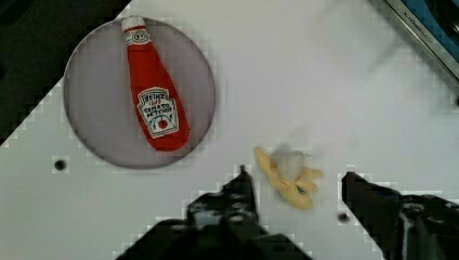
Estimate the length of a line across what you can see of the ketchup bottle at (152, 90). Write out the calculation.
Real size ~ 21.5 cm
Edges: (125, 18), (174, 149)
Size in pixels = sqrt((174 - 125)**2 + (149 - 18)**2) = 140 px
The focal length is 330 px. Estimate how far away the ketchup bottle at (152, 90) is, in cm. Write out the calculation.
Distance from the camera = focal length * real size / size in pixels = 330 * 21.5 / 140 = 50.7 cm
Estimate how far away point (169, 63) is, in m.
0.555
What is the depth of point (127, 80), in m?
0.537
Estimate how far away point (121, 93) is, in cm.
53.5
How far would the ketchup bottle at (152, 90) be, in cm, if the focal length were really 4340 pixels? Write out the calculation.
Distance from the camera = focal length * real size / size in pixels = 4340 * 21.5 / 140 = 666.5 cm
